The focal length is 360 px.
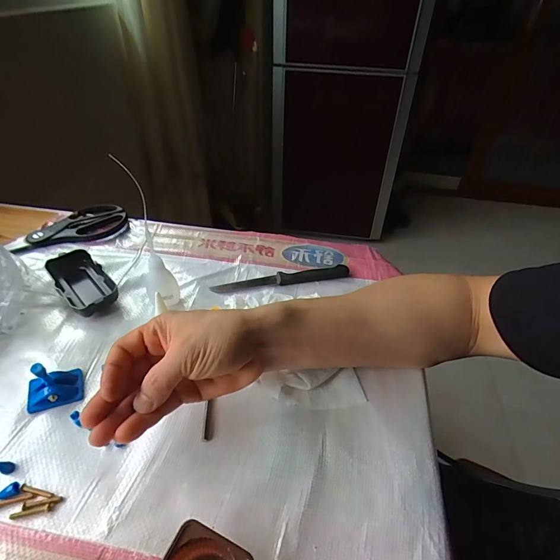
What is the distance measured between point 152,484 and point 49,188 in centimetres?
140.6

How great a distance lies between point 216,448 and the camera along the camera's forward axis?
302mm

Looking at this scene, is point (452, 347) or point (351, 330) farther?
point (452, 347)

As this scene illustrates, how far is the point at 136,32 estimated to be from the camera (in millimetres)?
1229

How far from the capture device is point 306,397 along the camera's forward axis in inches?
13.26

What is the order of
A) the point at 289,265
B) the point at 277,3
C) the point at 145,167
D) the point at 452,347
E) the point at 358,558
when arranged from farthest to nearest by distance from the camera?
the point at 145,167, the point at 277,3, the point at 289,265, the point at 452,347, the point at 358,558

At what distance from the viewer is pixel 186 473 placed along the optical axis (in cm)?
28.7

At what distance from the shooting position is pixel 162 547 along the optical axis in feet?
0.822

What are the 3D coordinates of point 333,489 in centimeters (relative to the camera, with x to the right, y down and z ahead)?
(4.1, 16.3, 28.0)

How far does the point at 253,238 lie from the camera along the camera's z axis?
539 mm

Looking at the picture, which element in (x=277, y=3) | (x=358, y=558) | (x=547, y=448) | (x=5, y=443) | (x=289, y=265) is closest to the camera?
(x=358, y=558)

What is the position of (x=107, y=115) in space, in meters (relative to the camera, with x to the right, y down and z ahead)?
(-0.628, -0.598, 1.316)

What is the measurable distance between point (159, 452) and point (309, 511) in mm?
128

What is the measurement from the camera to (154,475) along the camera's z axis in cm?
28.6

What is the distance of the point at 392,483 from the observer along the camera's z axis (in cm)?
28.3

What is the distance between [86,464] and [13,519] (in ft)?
0.175

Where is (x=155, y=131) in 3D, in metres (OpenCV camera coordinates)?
(-0.511, -0.608, 1.476)

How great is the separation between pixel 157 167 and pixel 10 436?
1.438 meters

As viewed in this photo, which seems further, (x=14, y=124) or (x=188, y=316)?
(x=14, y=124)

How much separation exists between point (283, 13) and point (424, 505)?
1509mm

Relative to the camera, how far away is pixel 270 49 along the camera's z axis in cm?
155.2

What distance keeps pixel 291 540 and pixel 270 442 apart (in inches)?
2.75

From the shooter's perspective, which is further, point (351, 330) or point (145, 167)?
point (145, 167)
